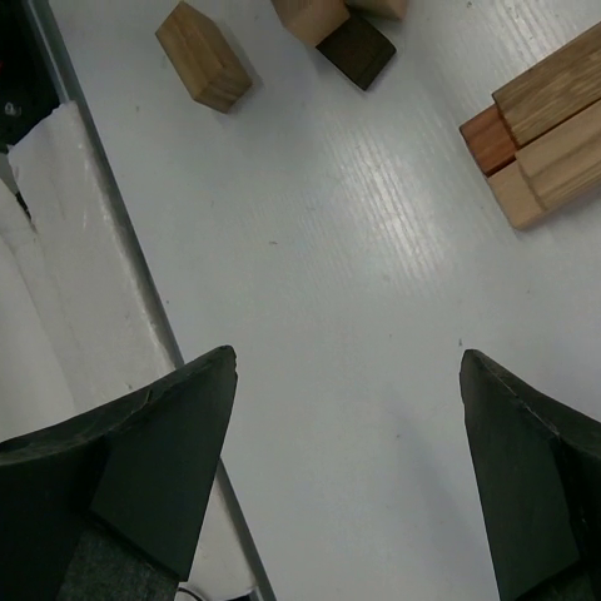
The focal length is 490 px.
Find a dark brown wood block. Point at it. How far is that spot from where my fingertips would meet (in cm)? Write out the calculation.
Where the fingertips would meet: pixel (346, 359), depth ≈ 14.9 cm
Dark brown wood block: pixel (356, 49), depth ≈ 27.8 cm
Ahead = object depth - fingertip depth = 27.8 - 14.9 = 12.9 cm
Right of the fingertips ≈ 0.1 cm
Down from the fingertips ≈ -15.9 cm
Straight-line distance = sqrt(ahead^2 + right^2 + down^2) = sqrt(12.9^2 + 0.1^2 + (-15.9)^2) = 20.5 cm
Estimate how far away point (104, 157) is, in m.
0.395
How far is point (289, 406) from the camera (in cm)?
32.4
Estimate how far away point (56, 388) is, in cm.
42.8
